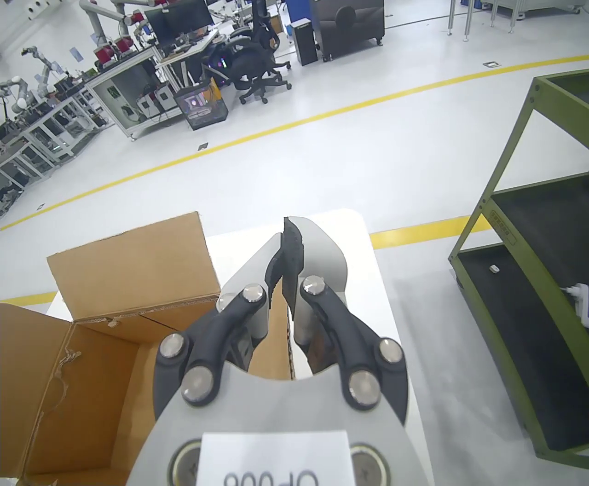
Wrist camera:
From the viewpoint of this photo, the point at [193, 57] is 262 cm away.
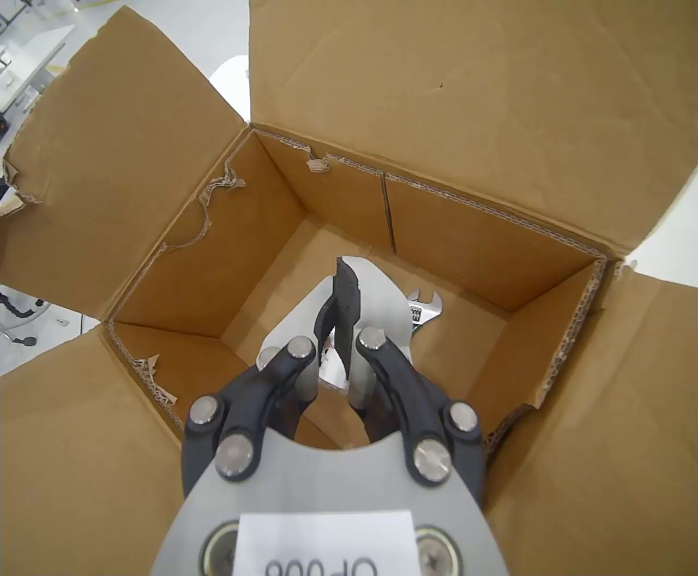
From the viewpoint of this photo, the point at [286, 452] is 6 cm away.
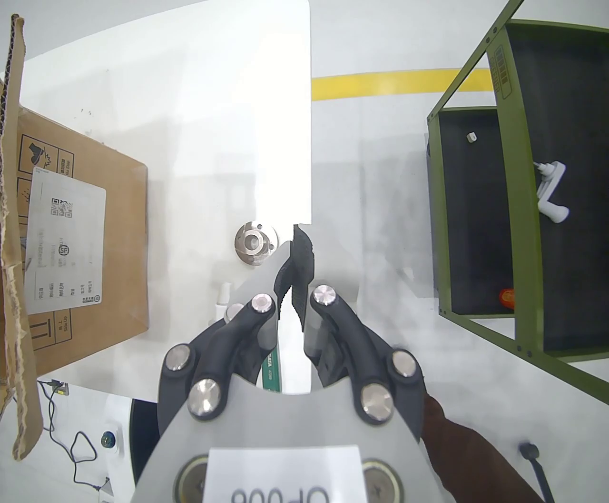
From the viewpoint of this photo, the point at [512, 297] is 62 cm away.
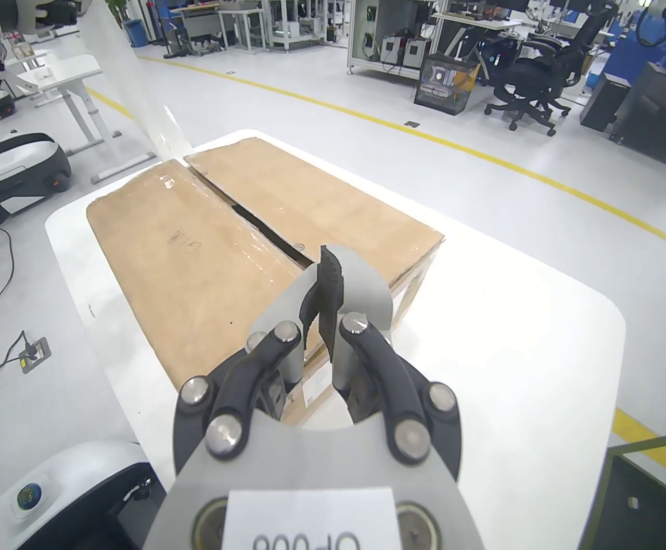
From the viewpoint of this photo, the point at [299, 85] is 290 cm away.
